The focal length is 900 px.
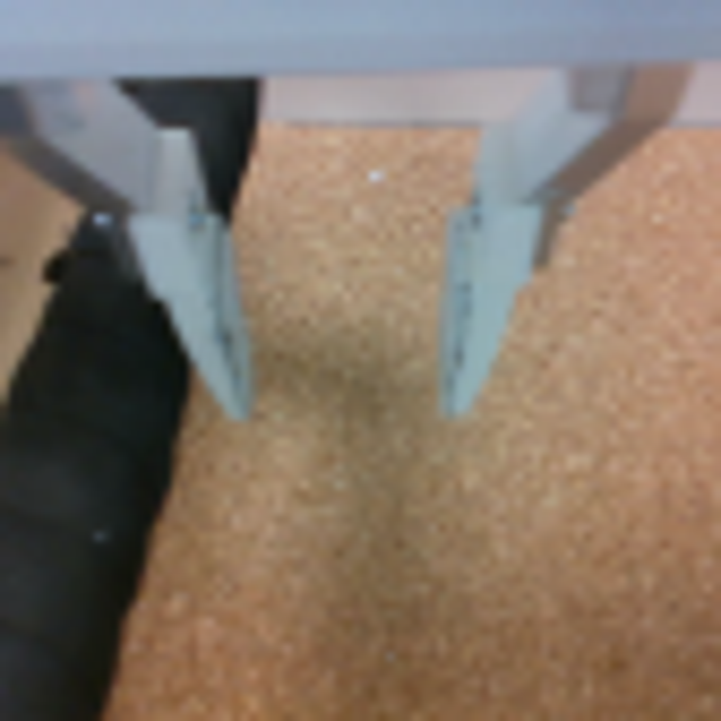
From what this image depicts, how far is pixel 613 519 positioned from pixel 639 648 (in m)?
0.044

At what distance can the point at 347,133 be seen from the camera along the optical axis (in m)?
0.439

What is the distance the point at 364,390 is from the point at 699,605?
5.45 inches

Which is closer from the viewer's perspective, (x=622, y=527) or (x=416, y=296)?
(x=622, y=527)

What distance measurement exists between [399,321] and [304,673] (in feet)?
0.476

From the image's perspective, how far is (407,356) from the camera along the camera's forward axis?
35.6 centimetres

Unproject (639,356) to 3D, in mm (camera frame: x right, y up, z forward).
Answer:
(103, 2, 346)

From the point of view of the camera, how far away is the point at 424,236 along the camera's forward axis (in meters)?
0.394

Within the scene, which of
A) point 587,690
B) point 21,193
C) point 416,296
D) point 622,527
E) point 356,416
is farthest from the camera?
point 21,193

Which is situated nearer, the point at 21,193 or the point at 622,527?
the point at 622,527

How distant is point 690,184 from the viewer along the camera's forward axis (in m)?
0.397

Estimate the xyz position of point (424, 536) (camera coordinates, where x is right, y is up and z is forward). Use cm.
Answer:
(1.9, -6.0, 30.9)

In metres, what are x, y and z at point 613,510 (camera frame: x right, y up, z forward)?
(0.084, -0.051, 0.310)

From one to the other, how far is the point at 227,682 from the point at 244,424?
0.097 meters

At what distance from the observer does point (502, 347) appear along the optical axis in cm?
35.4

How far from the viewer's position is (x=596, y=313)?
14.15 inches

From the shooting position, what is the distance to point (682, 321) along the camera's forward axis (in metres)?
0.354

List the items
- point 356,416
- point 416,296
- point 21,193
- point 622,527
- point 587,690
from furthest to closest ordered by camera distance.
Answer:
point 21,193
point 416,296
point 356,416
point 622,527
point 587,690

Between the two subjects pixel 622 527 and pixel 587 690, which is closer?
pixel 587 690

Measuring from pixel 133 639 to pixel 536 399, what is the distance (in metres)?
0.165

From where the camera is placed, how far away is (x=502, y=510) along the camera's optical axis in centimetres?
31.3

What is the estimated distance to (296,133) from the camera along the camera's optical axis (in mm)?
441

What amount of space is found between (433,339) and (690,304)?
0.103 m
